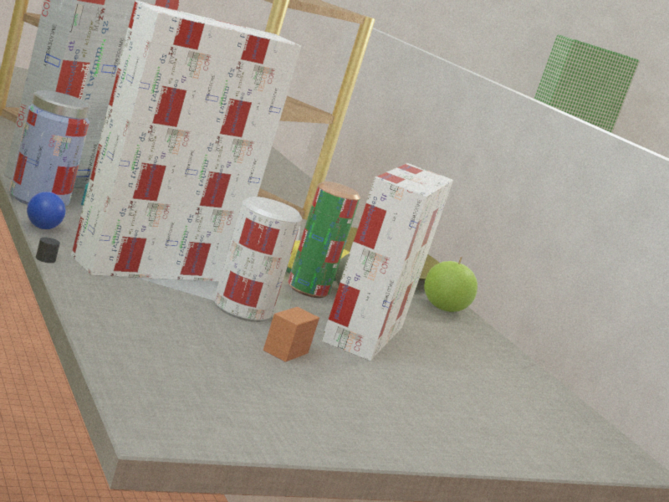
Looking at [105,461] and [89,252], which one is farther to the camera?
[89,252]

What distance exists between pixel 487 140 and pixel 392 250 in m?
0.747

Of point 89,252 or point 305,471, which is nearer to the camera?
point 305,471

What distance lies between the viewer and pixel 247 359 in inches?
40.69

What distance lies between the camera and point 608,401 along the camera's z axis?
1458 mm

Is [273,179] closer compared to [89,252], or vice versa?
[89,252]

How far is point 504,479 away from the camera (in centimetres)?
95.6

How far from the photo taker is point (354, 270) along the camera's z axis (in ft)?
3.663

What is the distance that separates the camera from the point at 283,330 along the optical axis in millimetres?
1052

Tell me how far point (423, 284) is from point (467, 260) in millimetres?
337

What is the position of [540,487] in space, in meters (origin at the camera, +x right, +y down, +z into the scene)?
(0.191, 0.219, 0.978)

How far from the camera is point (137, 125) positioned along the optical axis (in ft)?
3.540

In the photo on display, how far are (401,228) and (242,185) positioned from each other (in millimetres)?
203

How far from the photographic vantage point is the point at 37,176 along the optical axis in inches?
49.63

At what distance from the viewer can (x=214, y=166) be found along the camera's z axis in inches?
45.48

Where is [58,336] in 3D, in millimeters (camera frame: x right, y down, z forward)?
(-257, 80, 984)

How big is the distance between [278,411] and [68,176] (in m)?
0.492

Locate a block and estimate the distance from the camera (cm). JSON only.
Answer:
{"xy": [291, 334], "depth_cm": 104.8}
